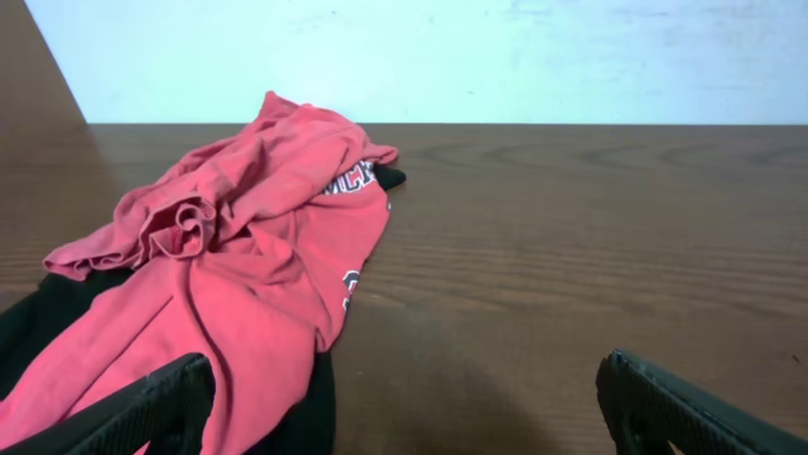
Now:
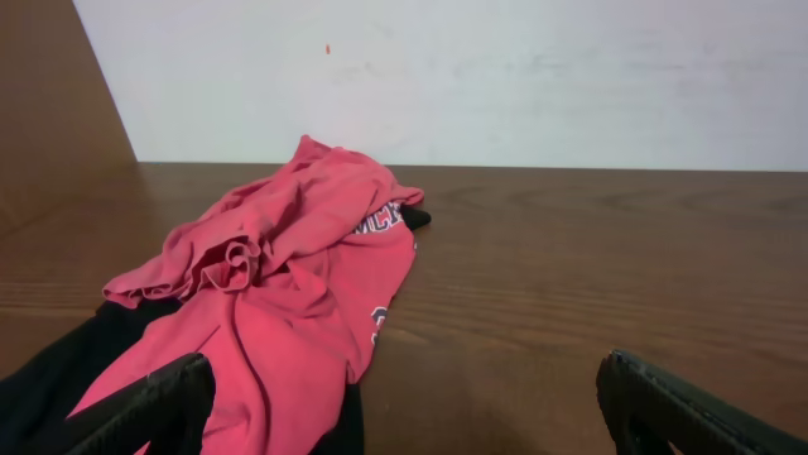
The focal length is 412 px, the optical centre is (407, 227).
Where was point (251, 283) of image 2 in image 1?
[207, 249]
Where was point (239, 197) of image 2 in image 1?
[199, 159]
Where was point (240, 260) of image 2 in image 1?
[192, 224]
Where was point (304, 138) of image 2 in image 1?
[270, 94]
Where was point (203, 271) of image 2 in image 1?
[151, 236]
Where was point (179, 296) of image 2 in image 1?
[132, 265]
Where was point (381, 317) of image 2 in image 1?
[353, 282]
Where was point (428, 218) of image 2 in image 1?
[403, 177]
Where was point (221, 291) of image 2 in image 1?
[173, 258]
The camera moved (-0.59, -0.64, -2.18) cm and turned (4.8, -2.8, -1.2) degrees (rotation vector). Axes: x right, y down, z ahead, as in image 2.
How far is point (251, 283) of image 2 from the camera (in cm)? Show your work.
Match in image 1: (207, 249)
Lens distortion: small
Corrected for the turn = (207, 249) rotated by (-4.8, 2.8, 1.2) degrees = (229, 279)
Shift in x = 229 − 251 = -22 px
Pixels from centre = 229 − 407 = -178 px
Depth = (focal length × move right − pixels from centre × move ahead) ÷ shift = (412 × (-0.59) − (-178) × (-2.18)) ÷ (-22) = (-243.08 − 388.04) ÷ (-22) = -631.12 ÷ (-22) = 28.7 cm
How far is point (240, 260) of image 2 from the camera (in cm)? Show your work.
Match in image 1: (192, 224)
Lens distortion: small
Corrected for the turn = (192, 224) rotated by (-4.8, 2.8, 1.2) degrees = (216, 254)
Shift in x = 216 − 240 = -24 px
Pixels from centre = 216 − 407 = -191 px
Depth = (focal length × move right − pixels from centre × move ahead) ÷ shift = (412 × (-0.59) − (-191) × (-2.18)) ÷ (-24) = (-243.08 − 416.38) ÷ (-24) = -659.46 ÷ (-24) = 27.5 cm
